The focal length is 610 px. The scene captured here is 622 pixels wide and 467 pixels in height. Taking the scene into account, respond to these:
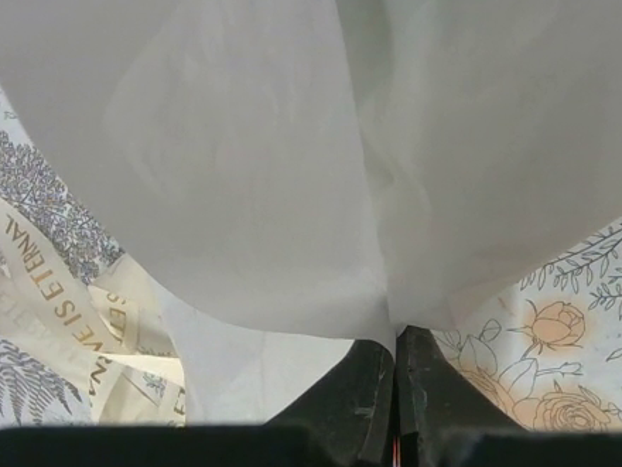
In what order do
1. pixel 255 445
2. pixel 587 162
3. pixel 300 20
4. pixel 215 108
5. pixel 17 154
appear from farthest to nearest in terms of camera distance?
pixel 17 154, pixel 215 108, pixel 300 20, pixel 587 162, pixel 255 445

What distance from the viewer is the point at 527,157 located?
0.578 ft

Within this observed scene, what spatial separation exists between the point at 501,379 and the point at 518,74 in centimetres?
11.3

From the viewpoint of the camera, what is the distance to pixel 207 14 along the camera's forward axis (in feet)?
0.684

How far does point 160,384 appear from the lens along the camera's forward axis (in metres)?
0.335

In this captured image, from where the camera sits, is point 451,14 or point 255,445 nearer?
point 255,445

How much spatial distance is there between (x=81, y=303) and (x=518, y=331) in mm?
238

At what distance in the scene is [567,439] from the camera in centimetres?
3.0

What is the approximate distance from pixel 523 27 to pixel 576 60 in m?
0.017

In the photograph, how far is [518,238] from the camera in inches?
7.21

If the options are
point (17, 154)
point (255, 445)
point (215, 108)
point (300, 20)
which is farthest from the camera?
point (17, 154)

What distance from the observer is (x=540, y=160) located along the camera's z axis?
175 millimetres

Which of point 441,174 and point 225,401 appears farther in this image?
point 225,401

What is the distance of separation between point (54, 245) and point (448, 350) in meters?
0.219

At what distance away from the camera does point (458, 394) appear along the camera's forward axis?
0.089m

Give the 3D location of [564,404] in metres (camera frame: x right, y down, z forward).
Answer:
(0.092, 0.062, 0.209)

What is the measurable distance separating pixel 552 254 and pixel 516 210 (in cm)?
2.0

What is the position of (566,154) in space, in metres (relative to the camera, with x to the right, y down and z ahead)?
(0.076, -0.023, 0.173)

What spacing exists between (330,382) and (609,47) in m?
0.125

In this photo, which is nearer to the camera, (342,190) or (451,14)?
(451,14)

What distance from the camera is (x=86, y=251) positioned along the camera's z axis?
32.7cm

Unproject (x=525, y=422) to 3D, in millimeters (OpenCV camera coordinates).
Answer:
(81, 72, 221)

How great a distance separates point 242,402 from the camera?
0.296 metres
